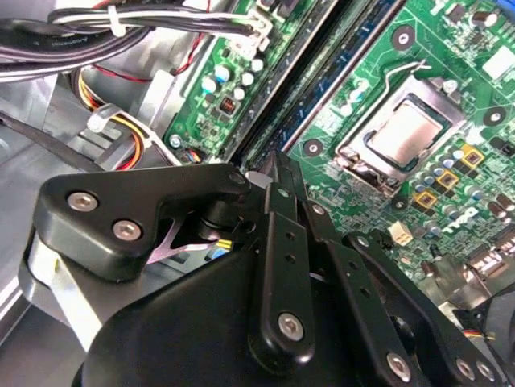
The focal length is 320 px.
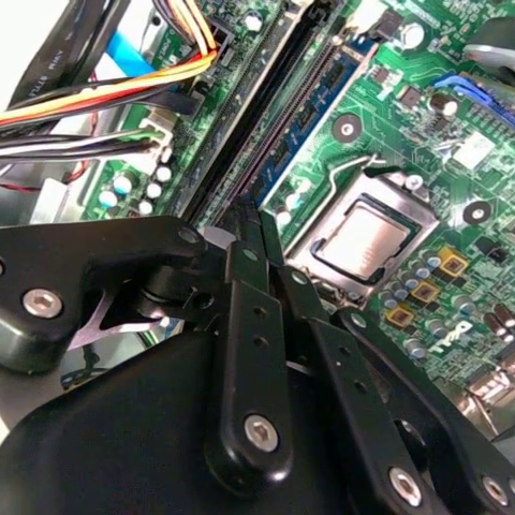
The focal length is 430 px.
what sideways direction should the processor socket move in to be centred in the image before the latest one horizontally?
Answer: left
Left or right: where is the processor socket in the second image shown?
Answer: right
